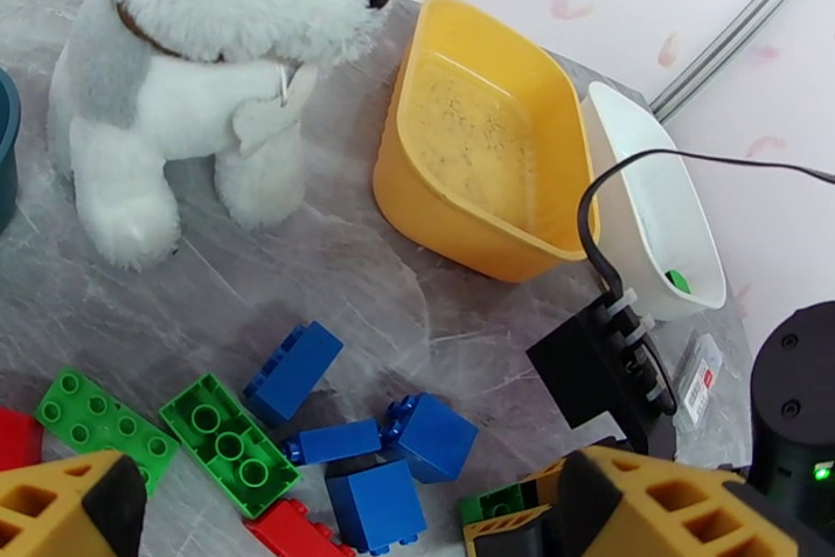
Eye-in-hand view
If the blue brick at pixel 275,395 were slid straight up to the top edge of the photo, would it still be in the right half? no
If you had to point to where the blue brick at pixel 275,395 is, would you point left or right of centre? left
